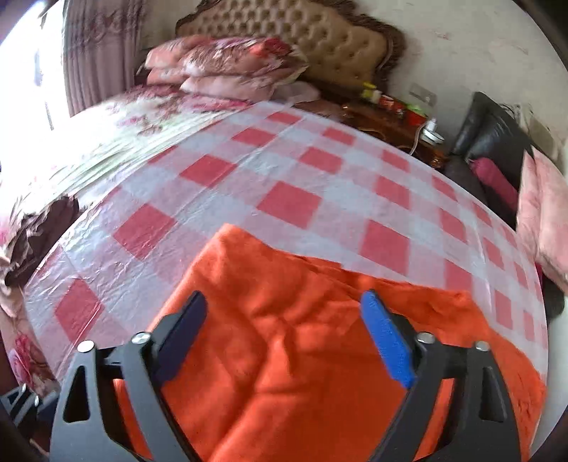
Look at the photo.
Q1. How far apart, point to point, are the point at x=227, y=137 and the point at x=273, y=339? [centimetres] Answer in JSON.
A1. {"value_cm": 29.8}

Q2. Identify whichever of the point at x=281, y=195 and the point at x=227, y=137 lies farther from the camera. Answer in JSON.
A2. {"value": "point at x=227, y=137"}

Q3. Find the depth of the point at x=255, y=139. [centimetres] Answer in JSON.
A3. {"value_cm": 31.8}

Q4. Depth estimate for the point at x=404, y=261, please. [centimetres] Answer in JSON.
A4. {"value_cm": 20.6}

